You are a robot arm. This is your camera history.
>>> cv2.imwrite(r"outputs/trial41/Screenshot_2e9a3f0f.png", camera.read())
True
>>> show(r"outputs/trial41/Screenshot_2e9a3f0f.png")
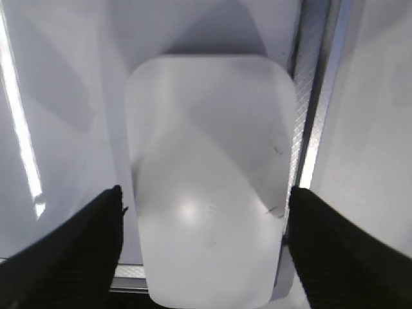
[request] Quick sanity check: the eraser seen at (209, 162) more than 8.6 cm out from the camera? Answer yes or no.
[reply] Yes.
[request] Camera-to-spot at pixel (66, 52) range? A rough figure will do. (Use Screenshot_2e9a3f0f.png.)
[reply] 13 cm.
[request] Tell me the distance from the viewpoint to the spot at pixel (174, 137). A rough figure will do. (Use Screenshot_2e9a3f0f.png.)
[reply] 12 cm.
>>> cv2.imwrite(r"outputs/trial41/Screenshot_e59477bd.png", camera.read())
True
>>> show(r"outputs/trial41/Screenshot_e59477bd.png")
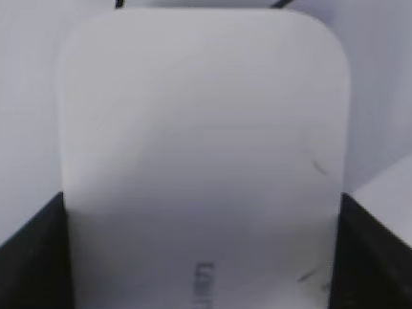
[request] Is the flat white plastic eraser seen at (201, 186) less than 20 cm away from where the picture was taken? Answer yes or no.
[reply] Yes.
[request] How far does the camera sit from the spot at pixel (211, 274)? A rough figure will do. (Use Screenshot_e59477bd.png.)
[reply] 11 cm.
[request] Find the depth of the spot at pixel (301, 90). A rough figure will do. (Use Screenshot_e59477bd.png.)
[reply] 10 cm.
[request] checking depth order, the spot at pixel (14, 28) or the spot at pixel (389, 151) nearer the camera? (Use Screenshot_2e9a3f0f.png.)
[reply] The spot at pixel (14, 28).
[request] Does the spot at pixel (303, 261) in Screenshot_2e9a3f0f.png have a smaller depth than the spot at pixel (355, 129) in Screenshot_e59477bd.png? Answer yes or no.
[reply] Yes.
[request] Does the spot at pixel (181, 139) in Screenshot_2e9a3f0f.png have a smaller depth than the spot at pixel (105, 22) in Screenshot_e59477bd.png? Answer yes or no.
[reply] No.
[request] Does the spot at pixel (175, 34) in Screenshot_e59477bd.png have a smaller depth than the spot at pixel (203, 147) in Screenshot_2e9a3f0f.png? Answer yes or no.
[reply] Yes.
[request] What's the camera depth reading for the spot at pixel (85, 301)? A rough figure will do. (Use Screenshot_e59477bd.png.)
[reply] 11 cm.
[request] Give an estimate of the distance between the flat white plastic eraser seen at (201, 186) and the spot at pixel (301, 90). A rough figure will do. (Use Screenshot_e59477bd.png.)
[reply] 3 cm.
